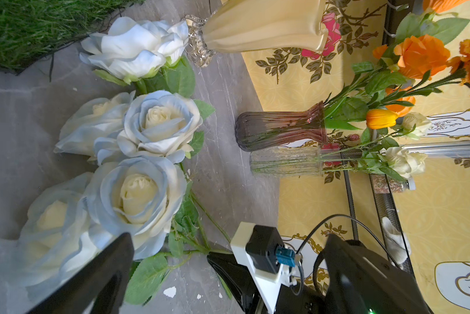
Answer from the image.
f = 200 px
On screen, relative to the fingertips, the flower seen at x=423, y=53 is higher.
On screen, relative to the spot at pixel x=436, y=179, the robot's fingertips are lower.
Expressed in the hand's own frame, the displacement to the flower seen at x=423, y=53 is 304 mm right, 56 mm up and 256 mm forward.
